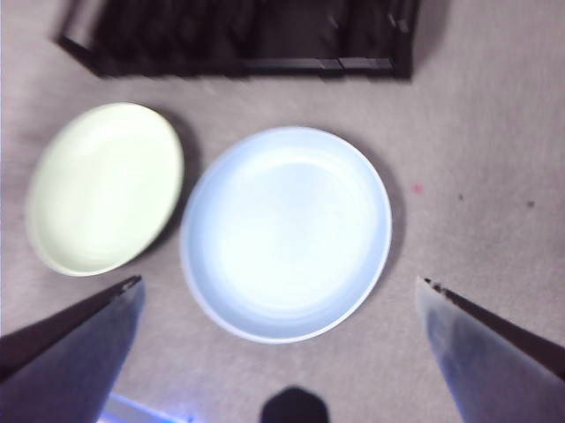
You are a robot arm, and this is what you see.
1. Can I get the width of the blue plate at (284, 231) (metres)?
0.208m.
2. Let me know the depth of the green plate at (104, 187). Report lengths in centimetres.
46.7cm.
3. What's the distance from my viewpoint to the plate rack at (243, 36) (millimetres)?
449mm.
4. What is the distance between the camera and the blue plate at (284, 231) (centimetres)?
38.4cm.
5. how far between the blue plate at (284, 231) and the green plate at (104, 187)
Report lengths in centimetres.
23.2cm.
